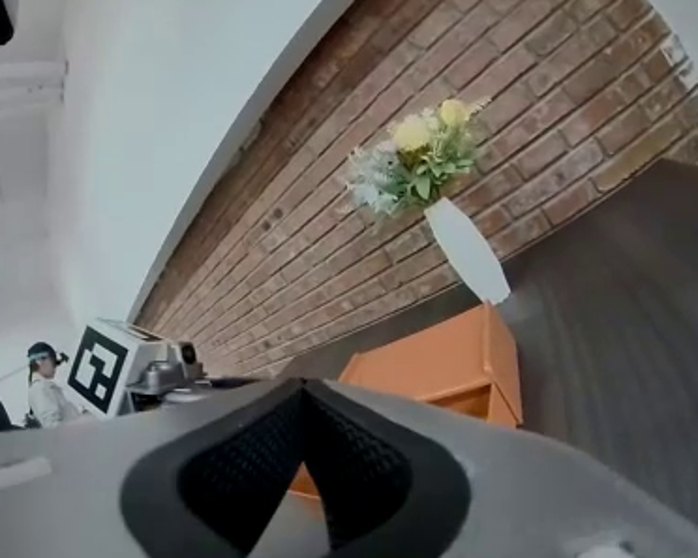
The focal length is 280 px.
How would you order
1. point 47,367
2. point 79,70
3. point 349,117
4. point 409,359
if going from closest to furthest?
1. point 409,359
2. point 349,117
3. point 79,70
4. point 47,367

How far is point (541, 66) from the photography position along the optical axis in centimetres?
43.0

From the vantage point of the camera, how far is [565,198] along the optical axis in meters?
0.52

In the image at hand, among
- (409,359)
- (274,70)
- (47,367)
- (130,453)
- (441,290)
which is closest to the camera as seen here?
(130,453)

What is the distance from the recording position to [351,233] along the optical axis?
0.77m

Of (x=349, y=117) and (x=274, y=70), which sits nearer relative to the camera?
(x=274, y=70)

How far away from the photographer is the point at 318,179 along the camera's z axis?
74.1cm

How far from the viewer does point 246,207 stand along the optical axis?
2.919 ft

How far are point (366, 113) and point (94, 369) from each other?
69.1cm

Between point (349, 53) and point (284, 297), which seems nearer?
point (349, 53)

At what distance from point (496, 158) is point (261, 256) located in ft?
2.50

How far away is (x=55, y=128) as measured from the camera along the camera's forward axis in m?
1.15

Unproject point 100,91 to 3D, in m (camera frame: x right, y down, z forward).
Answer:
(-1.083, -0.820, 0.797)

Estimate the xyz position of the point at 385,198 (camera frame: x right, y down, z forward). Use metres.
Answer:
(0.065, -0.137, 0.475)

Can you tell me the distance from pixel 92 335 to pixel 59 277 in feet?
13.24

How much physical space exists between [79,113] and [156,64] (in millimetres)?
884

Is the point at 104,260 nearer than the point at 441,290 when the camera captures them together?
No

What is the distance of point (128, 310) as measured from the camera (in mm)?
1487

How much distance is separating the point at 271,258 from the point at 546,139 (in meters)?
0.83

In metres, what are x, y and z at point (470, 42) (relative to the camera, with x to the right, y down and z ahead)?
(0.270, -0.474, 0.459)

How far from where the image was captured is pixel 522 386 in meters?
0.31

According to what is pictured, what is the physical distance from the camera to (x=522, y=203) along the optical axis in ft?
1.85

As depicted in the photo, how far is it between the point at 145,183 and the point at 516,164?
1197 millimetres
